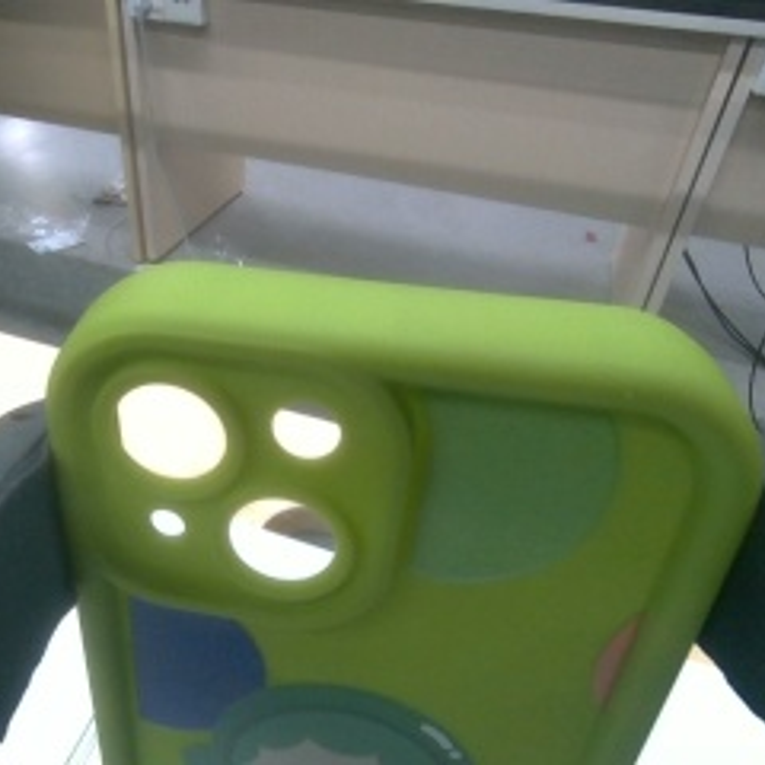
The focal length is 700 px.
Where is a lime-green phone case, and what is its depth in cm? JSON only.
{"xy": [409, 486], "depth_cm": 7.6}
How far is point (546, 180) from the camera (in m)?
1.411
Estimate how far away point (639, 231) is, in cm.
146.2
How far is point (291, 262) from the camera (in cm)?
185.9
